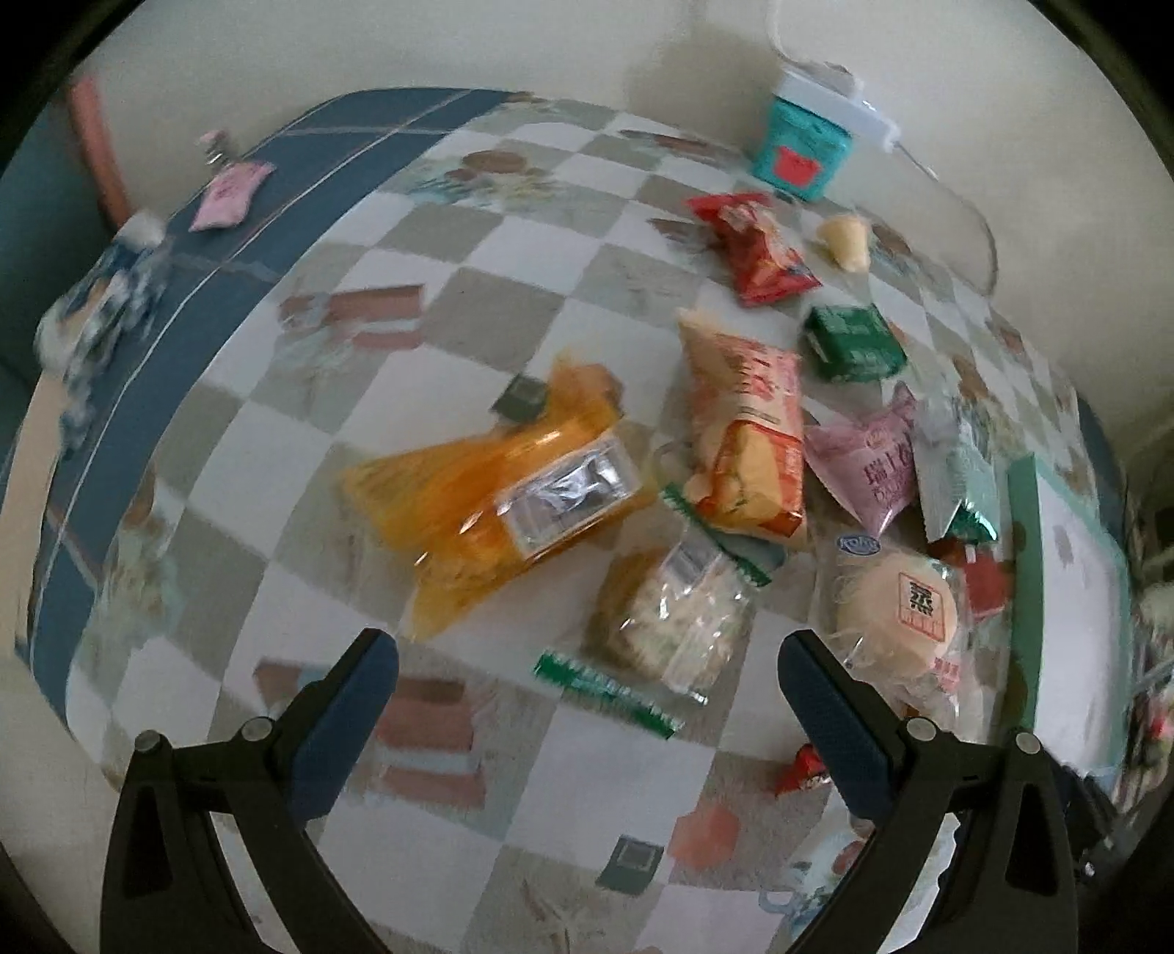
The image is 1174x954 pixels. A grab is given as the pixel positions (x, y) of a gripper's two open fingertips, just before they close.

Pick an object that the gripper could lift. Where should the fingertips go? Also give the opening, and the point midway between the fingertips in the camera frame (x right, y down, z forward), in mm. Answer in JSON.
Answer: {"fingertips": [[842, 301], [906, 402]], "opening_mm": 85, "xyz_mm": [192, -103, 242]}

